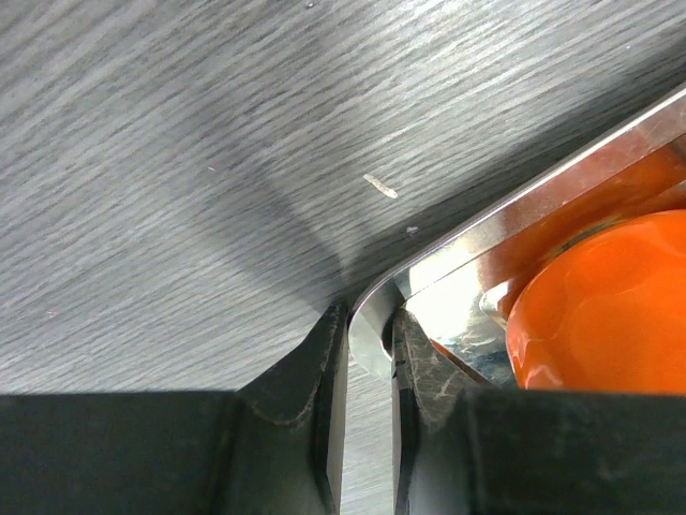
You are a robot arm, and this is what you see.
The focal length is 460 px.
point [445, 176] depth estimate:
11.5 cm
d(the orange cup at [670, 332], point [370, 425]):
14.2 cm
point [370, 425] vs point [488, 236] depth delta:
8.7 cm
estimated depth of the metal tray at [586, 173]:
11.1 cm
